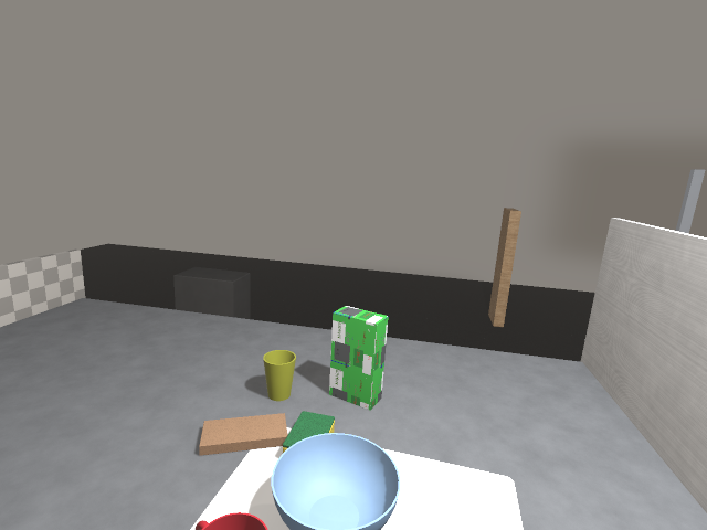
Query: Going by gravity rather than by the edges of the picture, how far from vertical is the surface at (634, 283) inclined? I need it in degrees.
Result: 0
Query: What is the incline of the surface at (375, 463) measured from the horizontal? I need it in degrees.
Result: 70
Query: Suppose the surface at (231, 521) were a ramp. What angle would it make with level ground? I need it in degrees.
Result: 89
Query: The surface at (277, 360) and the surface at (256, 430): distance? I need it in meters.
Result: 0.192
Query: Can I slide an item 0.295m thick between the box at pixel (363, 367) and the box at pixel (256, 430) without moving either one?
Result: No.
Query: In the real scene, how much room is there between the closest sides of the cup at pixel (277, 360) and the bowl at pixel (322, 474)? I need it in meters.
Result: 0.223
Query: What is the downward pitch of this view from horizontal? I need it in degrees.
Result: 14
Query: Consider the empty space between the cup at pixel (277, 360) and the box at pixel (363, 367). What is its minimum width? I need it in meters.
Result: 0.079
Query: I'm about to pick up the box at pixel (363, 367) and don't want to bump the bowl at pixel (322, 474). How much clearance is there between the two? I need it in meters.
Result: 0.192
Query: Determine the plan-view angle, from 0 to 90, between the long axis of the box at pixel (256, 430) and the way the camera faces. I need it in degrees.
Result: 75
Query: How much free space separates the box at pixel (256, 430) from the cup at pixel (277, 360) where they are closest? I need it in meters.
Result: 0.074
